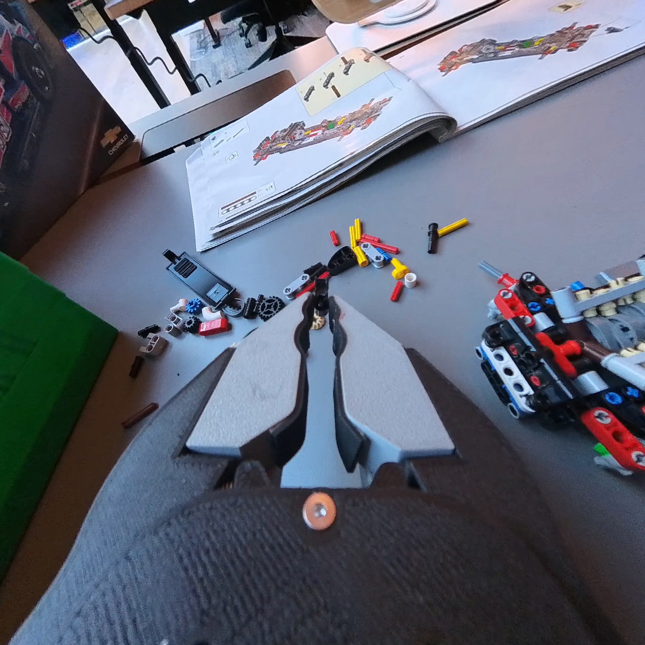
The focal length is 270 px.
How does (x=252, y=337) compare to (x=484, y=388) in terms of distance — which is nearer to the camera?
(x=252, y=337)

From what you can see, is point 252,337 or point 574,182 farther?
point 574,182

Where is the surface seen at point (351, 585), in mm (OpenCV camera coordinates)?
(5, 40, 41)

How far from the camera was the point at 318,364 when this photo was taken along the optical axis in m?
0.180

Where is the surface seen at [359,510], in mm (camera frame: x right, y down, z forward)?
(7, 35, 50)

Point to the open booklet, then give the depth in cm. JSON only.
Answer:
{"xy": [314, 139], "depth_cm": 28.9}

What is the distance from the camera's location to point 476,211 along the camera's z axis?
0.208 metres

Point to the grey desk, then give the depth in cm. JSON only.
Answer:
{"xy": [523, 195], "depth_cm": 20.4}

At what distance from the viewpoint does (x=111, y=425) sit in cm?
19.6

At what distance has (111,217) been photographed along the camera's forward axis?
13.38 inches

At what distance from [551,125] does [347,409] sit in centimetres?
31.2

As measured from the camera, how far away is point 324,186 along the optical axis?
0.255 meters

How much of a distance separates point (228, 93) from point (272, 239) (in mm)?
366

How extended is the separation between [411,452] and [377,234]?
0.619ft

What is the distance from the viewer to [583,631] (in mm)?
40

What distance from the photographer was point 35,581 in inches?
6.21

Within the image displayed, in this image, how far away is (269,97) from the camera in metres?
0.392

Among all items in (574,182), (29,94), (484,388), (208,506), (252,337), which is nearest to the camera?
(208,506)

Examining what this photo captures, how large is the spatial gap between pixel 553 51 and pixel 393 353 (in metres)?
0.389
